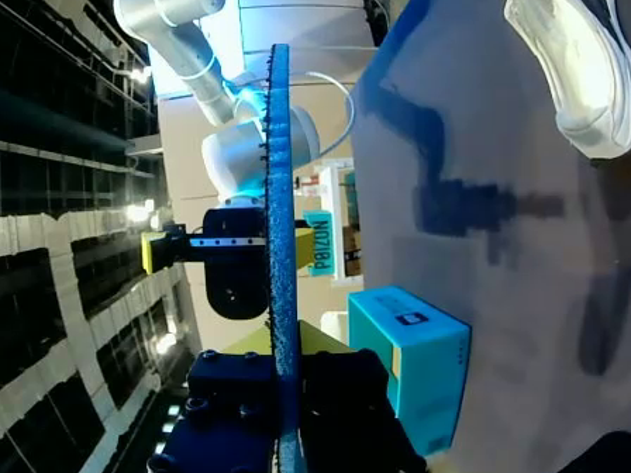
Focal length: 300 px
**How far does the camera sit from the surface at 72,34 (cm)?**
252.6 cm

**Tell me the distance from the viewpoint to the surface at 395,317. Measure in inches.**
22.5 in

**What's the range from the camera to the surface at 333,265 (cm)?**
190.9 cm

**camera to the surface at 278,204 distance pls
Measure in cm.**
8.1 cm

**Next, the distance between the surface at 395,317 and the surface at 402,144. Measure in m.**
0.390 m

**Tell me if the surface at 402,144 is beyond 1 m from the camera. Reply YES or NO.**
NO

